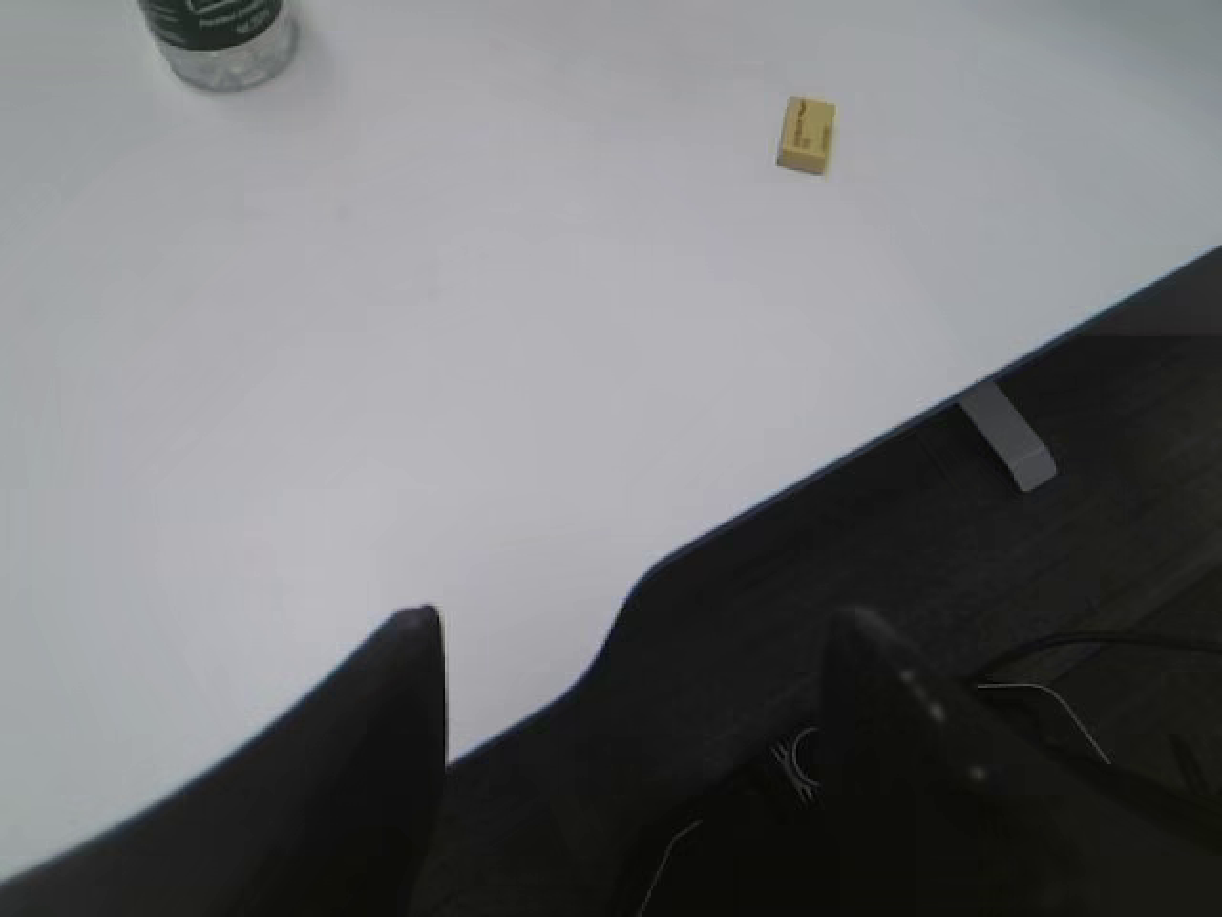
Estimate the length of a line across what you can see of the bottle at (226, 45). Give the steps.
True size ≈ 5.5 cm
Edge pixels: (161, 45), (294, 45)
Size in the image = 294 - 161 = 133 px
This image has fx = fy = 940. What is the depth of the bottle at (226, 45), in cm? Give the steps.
Depth = focal length × true size / size in the image = 940 × 5.5 / 133 = 38.9 cm
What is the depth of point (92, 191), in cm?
39.1
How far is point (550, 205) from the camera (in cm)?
40.5
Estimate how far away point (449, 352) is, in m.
0.371
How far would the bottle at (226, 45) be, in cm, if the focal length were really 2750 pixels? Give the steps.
Depth = focal length × true size / size in the image = 2750 × 5.5 / 133 = 113.7 cm
